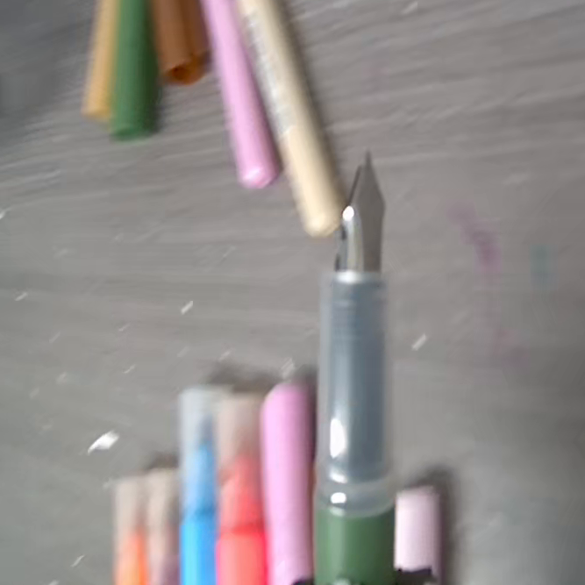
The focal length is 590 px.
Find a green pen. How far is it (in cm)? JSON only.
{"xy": [351, 475], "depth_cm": 8.0}
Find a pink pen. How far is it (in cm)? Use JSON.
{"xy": [246, 121], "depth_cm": 18.6}
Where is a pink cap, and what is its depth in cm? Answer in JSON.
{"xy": [416, 501], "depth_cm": 14.0}
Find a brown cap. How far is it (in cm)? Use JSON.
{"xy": [181, 37], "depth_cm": 20.6}
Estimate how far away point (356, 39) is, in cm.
17.2
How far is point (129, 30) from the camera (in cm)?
21.7
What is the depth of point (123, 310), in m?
0.23
